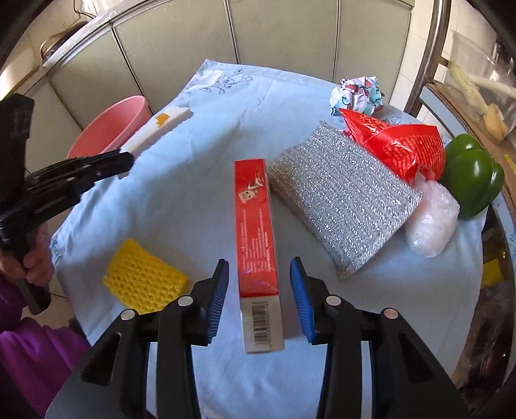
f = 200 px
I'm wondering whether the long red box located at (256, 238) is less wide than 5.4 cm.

Yes.

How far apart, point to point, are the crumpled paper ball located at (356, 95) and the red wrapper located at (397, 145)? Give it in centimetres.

Estimated: 11.0 cm.

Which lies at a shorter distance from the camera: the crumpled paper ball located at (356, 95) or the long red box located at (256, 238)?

The long red box, I think.

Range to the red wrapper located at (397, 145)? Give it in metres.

0.109 m or so.

